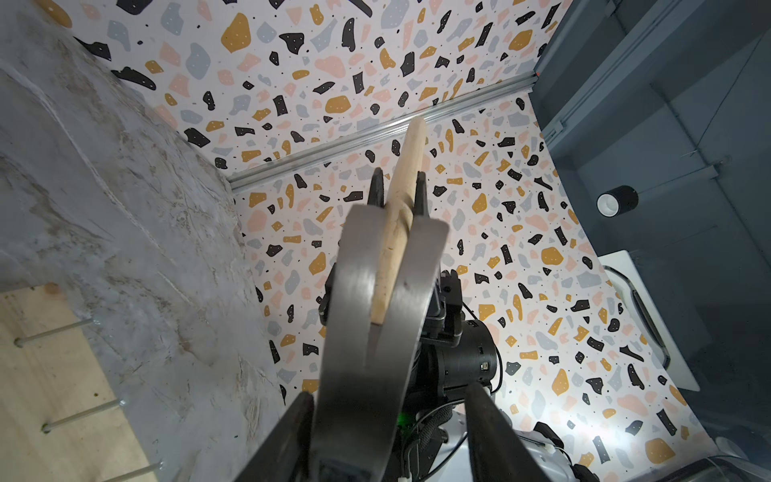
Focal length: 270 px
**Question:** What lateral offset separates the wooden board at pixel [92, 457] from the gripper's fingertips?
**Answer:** Close to 7.7 in left.

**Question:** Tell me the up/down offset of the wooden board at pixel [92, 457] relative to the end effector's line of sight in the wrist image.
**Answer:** I'd say 4.4 in down.

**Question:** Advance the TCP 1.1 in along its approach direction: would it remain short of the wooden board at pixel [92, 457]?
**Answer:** yes

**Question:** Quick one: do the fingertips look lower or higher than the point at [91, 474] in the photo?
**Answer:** The fingertips are higher in the photo.

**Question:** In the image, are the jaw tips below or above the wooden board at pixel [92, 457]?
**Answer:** In the image, the jaw tips are above the wooden board at pixel [92, 457].

